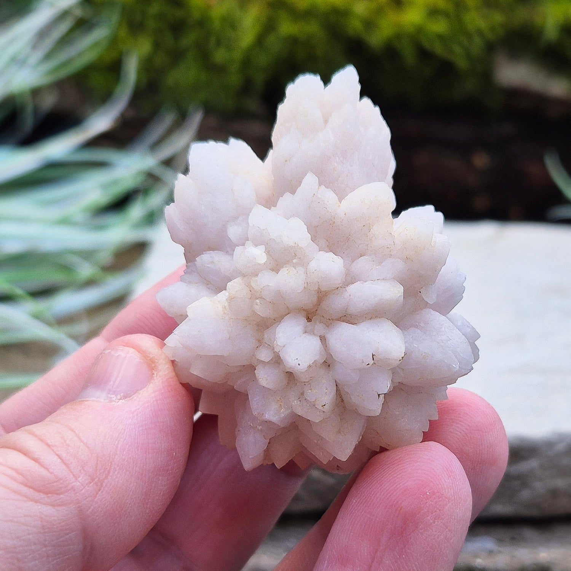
Query: Would the flower quartz specimen at (x=311, y=289) be more than 0.09 m from the camera in this shot? (Y/N)
Result: Y
Query: How far from the camera would you say the spot at (x=89, y=463) is? (Unit: metres)
Result: 0.145
Query: For the spot at (x=68, y=471) and the spot at (x=470, y=413), whose distance to the camera is larger?
Result: spot at (x=470, y=413)
Query: The flower quartz specimen at (x=311, y=289) to the spot at (x=89, y=463), how far? (Unit: metres)
Result: 0.041
Query: From where this photo was taken, how far away is the spot at (x=238, y=318)? (Unit: metres)
Result: 0.149
